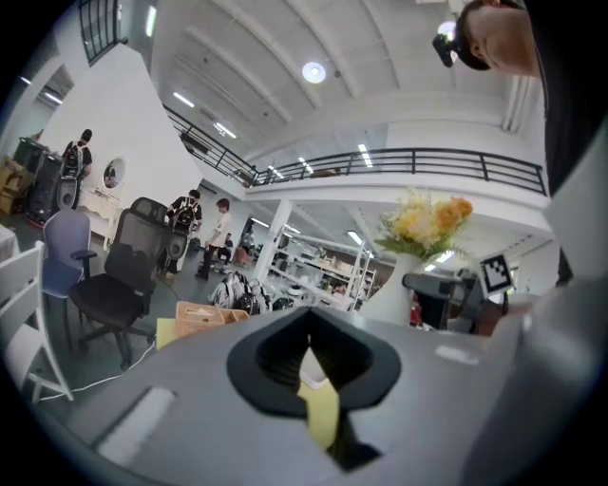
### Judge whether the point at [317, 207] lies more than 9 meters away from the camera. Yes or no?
no

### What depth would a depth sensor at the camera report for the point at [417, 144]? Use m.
2.30 meters

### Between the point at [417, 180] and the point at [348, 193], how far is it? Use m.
1.18 meters

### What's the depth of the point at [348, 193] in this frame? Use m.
2.50 meters

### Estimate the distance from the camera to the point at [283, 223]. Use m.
3.43 meters

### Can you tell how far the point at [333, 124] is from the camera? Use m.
3.74 meters

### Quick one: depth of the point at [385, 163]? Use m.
2.45 meters

